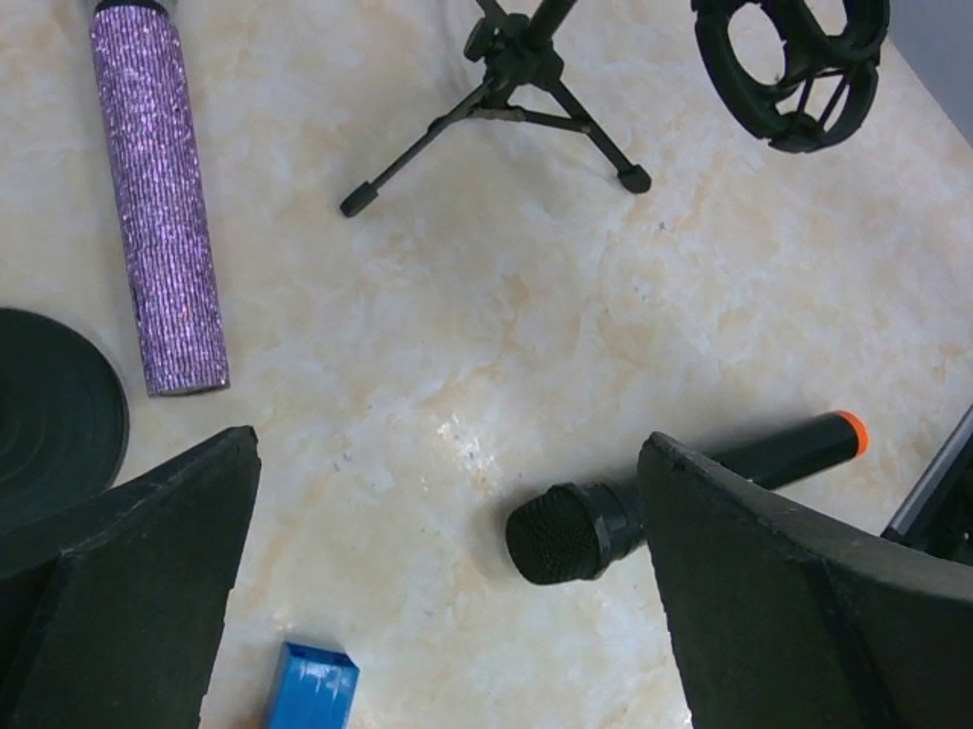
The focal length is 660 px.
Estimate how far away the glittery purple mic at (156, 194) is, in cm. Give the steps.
True size ≈ 3.8 cm
Edges: (115, 201), (201, 188)
Apparent size = √((201 − 115)² + (201 − 188)²) = 87 px
Distance = focal length × true size / apparent size = 660 × 3.8 / 87 = 28.8 cm
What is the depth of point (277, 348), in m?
0.34
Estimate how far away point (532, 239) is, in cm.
39.5
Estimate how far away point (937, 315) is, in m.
0.49
